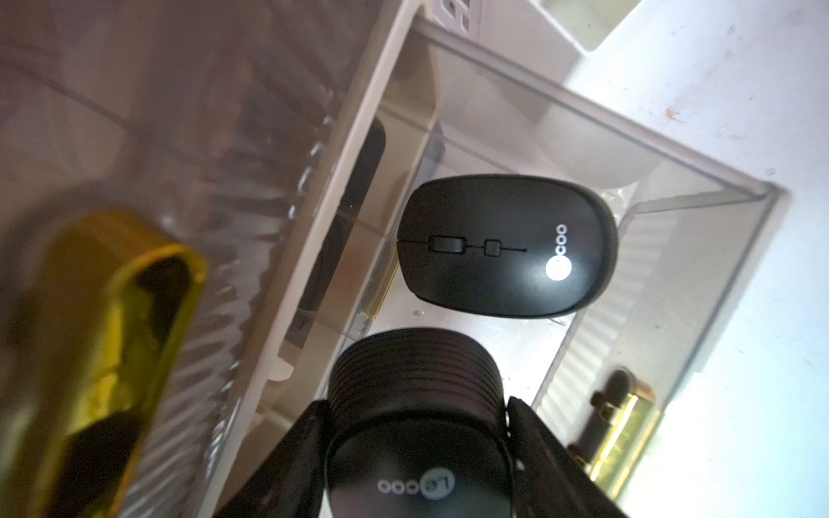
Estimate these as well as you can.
Q: Guess the length of the black mouse. In m, please. Roughly is fine.
A: About 0.09 metres.
Q: depth of the black mouse
In m, please. Roughly is fine.
A: About 0.12 metres.
